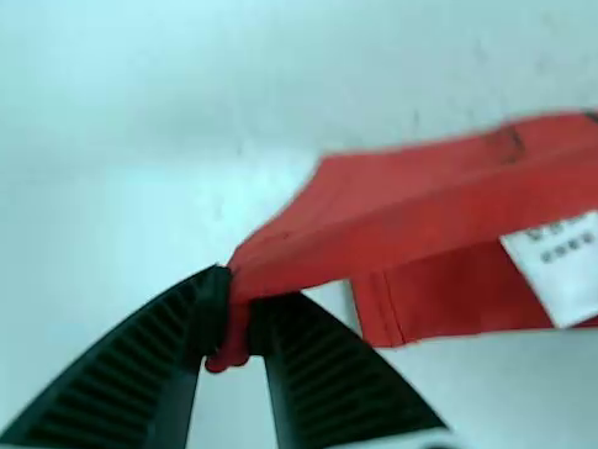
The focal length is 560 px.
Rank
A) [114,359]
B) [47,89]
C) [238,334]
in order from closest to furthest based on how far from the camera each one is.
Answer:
[114,359], [238,334], [47,89]

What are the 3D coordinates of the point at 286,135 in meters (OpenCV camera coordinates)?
(-0.007, -0.050, 0.308)

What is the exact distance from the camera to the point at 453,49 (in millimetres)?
297

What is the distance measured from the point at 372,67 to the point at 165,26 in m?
0.122

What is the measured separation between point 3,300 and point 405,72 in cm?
27.3

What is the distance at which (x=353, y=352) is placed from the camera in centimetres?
10.5

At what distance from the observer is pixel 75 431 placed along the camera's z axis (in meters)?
0.084

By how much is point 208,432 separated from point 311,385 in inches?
9.37

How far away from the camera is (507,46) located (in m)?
0.293

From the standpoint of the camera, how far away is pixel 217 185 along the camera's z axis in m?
0.314

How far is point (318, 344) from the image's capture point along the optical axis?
0.109 meters

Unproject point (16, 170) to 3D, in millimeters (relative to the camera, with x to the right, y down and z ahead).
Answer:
(-174, -33, 333)

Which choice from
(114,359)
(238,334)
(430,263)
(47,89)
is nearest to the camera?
(114,359)

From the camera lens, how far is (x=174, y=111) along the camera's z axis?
31.8 cm

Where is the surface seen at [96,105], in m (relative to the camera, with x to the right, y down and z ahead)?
(-0.121, -0.071, 0.324)

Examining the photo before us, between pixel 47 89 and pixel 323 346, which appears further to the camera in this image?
pixel 47 89

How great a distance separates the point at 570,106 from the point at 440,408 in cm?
16.7

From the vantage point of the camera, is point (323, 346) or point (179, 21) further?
point (179, 21)

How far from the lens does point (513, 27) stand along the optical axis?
11.52 inches

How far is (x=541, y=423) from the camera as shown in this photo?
0.288 meters

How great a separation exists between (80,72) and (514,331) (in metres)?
0.281

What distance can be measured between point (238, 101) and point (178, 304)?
0.210 metres
